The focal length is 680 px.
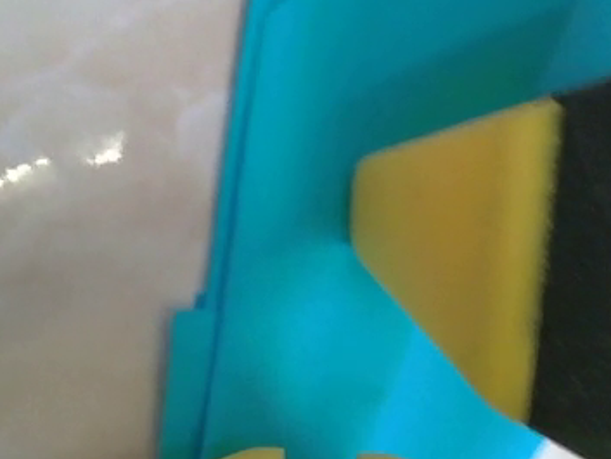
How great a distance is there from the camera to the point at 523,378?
0.07 meters

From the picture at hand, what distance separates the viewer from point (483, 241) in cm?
7.3

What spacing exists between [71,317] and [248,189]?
29mm

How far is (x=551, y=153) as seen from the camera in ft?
0.21

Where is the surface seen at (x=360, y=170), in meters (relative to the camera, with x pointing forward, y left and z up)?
(0.100, -0.008, 0.009)

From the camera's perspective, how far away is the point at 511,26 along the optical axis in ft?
0.40

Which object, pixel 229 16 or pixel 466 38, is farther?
pixel 466 38

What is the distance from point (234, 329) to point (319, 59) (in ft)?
0.13

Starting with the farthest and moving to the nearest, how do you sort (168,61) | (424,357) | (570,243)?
(424,357) → (168,61) → (570,243)

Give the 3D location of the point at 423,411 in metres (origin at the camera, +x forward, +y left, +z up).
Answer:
(0.115, -0.020, -0.031)

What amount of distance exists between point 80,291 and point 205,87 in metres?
0.03

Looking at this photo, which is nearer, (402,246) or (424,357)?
(402,246)

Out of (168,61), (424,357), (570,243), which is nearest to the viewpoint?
(570,243)

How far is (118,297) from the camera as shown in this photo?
0.09 meters

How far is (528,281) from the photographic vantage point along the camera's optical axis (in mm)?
69

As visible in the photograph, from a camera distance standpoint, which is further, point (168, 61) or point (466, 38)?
point (466, 38)

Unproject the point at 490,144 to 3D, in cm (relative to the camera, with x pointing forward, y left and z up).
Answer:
(7.1, -1.9, 0.9)

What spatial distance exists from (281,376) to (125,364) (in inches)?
0.92

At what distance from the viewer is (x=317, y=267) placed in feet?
0.33

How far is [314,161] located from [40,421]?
0.05 meters

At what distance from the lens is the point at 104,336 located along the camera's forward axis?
8.5cm

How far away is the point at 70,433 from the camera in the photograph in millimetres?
84
